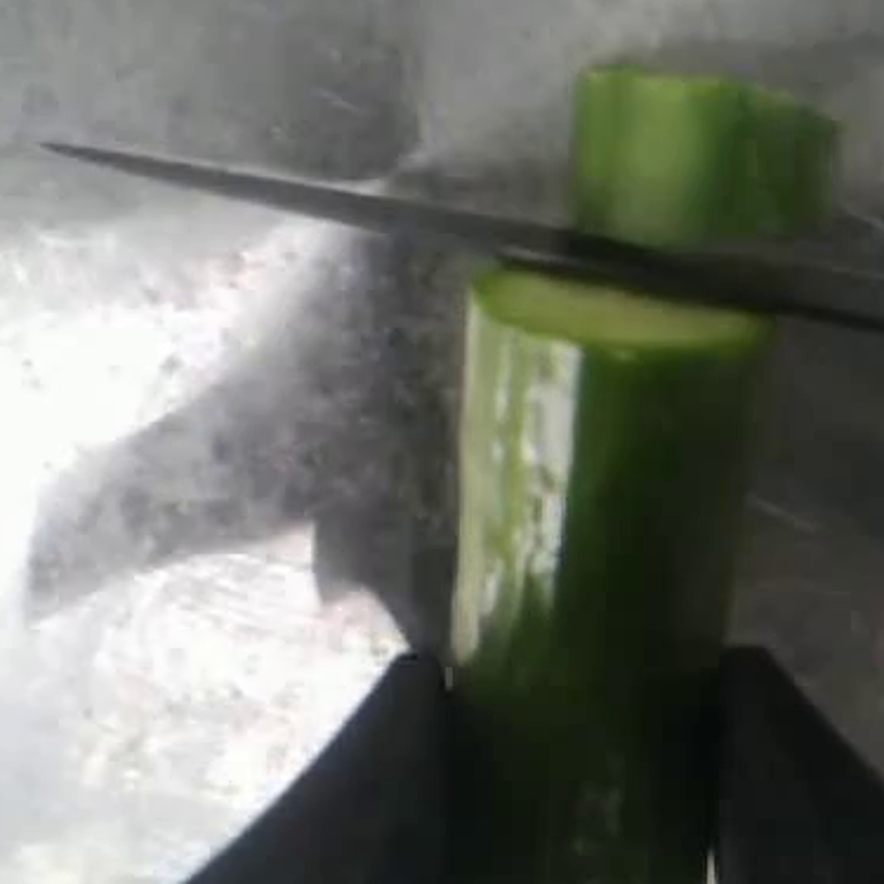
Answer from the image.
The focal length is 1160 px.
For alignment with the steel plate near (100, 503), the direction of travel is left.
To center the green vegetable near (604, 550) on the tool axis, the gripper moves 0 inches to the right and 1 inch up.
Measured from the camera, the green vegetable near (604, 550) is 4 inches away.
